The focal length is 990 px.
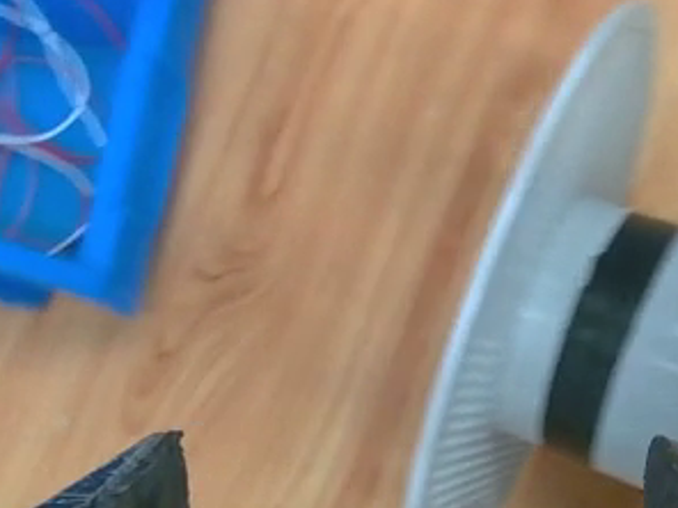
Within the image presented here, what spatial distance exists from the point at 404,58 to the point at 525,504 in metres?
0.213

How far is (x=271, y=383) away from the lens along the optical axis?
443 millimetres

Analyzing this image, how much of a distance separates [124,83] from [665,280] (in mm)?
260

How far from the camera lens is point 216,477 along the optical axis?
0.437 m

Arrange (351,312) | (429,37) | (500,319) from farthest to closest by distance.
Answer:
(429,37) → (351,312) → (500,319)

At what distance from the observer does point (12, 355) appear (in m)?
0.484

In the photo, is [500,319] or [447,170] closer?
[500,319]

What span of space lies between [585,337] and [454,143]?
0.627ft

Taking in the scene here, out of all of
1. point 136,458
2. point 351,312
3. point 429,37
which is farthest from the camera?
point 429,37

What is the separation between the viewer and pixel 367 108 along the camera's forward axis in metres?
0.470

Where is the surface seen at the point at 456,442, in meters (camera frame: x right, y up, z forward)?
(0.032, -0.051, 0.263)

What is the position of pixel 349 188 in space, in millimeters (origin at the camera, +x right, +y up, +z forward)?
(6, 29, 460)

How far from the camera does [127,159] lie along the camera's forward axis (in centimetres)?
43.2

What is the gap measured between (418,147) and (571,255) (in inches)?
7.21

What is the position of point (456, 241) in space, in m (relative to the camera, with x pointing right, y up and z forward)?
(0.053, 0.005, 0.439)

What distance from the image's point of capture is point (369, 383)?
43.0cm

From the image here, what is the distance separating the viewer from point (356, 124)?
46.9 cm

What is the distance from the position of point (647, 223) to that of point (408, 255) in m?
0.164

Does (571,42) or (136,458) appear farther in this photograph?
(571,42)

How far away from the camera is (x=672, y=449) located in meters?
0.133

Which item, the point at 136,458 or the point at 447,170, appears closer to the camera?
the point at 136,458

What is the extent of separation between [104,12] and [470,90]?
0.564ft

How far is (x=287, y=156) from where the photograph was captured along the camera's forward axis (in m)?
0.474
